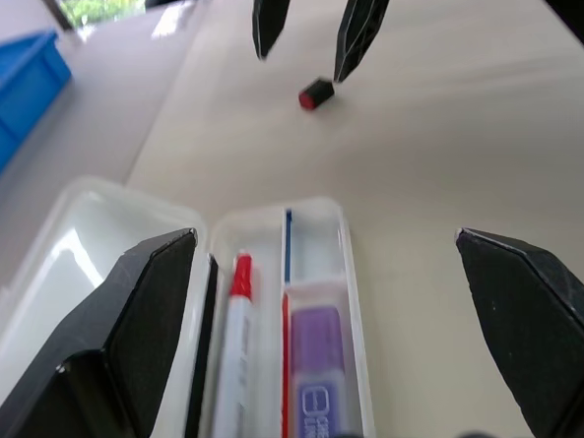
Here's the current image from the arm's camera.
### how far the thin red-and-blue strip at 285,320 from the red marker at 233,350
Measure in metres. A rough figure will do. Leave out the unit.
0.03

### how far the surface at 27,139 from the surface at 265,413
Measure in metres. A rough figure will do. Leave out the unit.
0.46

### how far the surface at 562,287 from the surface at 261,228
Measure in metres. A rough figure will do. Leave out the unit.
0.20

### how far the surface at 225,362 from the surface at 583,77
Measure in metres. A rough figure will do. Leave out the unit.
0.32

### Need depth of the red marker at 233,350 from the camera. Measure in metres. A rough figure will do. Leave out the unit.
0.21

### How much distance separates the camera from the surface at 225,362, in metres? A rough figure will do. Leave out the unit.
0.20

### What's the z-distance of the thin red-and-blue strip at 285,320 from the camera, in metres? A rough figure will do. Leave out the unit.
0.21

